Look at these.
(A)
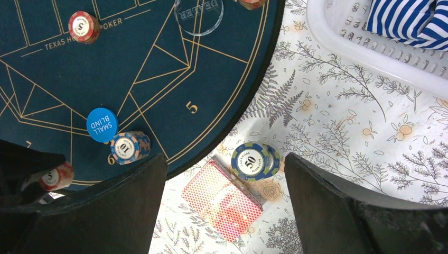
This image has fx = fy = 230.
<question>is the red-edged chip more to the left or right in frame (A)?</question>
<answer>left</answer>
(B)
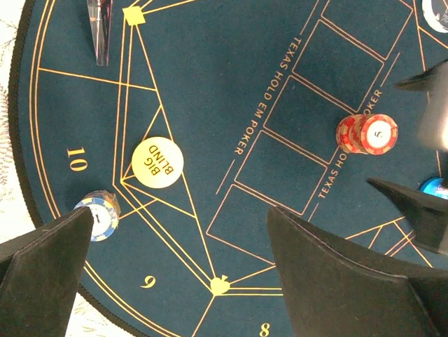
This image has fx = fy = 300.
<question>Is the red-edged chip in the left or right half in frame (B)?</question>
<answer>right</answer>
